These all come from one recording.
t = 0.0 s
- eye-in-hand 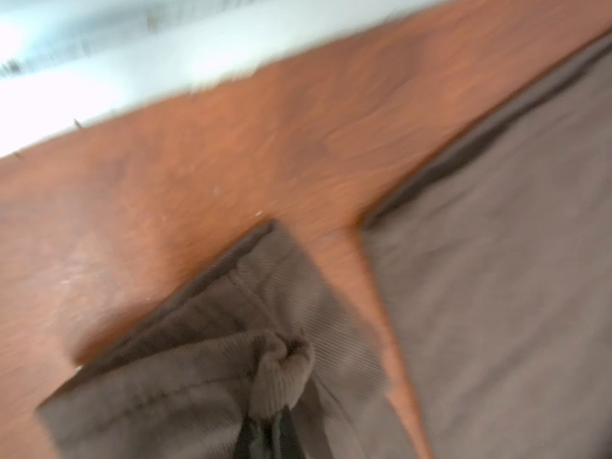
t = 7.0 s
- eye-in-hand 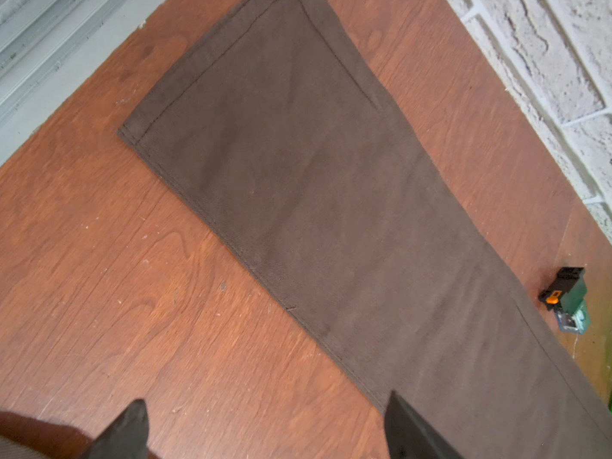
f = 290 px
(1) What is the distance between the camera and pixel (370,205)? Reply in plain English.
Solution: Seen from the camera, pixel (370,205) lies at a depth of 11.6 inches.
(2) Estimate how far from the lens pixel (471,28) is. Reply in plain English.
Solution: The camera's distance to pixel (471,28) comes out to 15.2 inches.
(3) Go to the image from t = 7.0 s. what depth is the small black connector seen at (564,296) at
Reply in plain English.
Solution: The camera depth at the small black connector seen at (564,296) is 15.9 inches.
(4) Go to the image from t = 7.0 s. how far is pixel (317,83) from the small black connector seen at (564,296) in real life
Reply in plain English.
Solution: Between the small black connector seen at (564,296) and pixel (317,83), the distance is 15.4 inches.
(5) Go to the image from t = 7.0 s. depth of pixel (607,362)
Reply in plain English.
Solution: From where the picture was taken, pixel (607,362) is about 19.3 inches away.
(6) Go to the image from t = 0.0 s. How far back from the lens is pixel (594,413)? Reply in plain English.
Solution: Pixel (594,413) lies at roughly 9.5 inches from the camera.
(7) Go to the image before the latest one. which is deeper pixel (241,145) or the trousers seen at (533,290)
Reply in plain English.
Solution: Of the pair pixel (241,145) and the trousers seen at (533,290), the one farther out is the trousers seen at (533,290).
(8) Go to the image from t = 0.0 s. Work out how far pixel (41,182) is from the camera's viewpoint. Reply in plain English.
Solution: Pixel (41,182) lies at roughly 3.3 inches from the camera.
